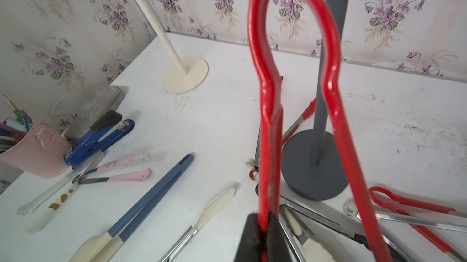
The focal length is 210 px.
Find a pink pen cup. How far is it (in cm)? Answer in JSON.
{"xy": [37, 155], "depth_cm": 45.1}
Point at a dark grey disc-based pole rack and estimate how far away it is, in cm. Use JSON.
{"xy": [313, 168], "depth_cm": 41.8}
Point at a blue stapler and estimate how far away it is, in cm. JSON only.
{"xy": [89, 146], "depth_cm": 49.9}
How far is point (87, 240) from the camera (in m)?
0.38
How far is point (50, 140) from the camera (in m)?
0.47
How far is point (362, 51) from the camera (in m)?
0.59
